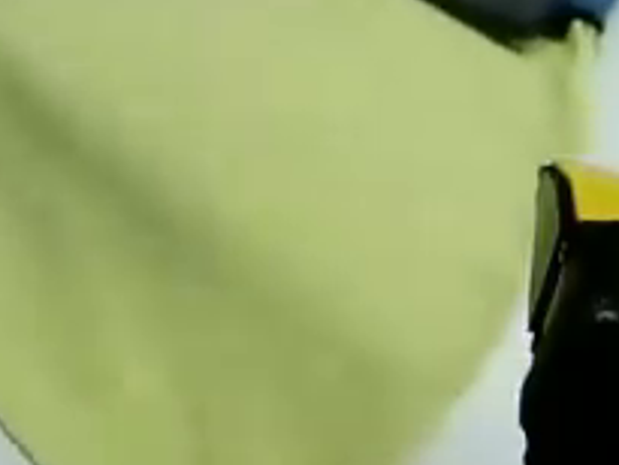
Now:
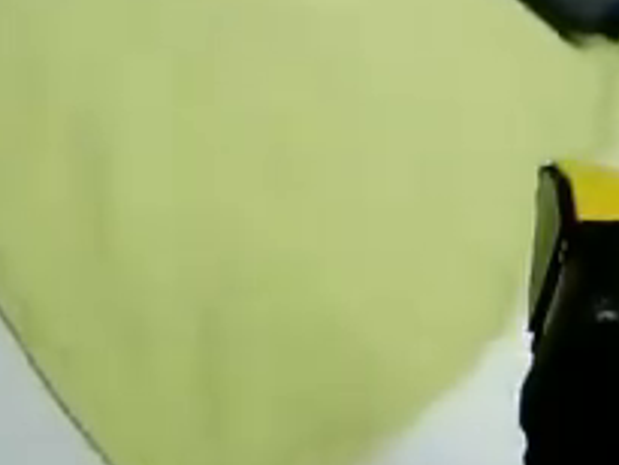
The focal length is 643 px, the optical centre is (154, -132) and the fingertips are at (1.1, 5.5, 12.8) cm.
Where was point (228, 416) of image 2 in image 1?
[231, 460]
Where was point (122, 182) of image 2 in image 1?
[84, 249]
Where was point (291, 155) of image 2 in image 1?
[248, 199]
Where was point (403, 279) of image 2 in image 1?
[385, 302]
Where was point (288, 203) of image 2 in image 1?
[254, 245]
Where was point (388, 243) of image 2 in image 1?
[362, 270]
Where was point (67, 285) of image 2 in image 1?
[45, 358]
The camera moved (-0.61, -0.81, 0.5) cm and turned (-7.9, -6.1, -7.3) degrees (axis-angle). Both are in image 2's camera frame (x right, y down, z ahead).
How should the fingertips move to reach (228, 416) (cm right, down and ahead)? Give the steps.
In image 1: (231, 460)
Lens distortion: too large to triangulate
Depth by eye ≈ 12.8 cm
Right of the camera ≈ 2.0 cm
Down from the camera ≈ 15.1 cm
From the fingertips = (right, down, depth) - fingertips = (2.0, 15.1, 12.8) - (1.1, 5.5, 12.8) = (0.9, 9.6, 0.0) cm
Is that point where the fingertips would close? no
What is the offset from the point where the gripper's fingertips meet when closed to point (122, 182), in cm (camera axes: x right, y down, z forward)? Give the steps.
In image 1: (84, 249)
Lens distortion: too large to triangulate
Depth by eye ≈ 19.4 cm
Right of the camera ≈ -1.1 cm
Down from the camera ≈ 10.4 cm
From the fingertips = (right, down, depth) - fingertips = (-1.1, 10.4, 19.4) - (1.1, 5.5, 12.8) = (-2.2, 4.9, 6.6) cm
Is that point where the fingertips would close? no
